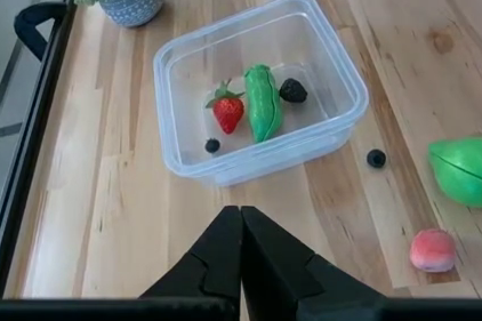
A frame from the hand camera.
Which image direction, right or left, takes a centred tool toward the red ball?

right

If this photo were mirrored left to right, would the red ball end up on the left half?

yes

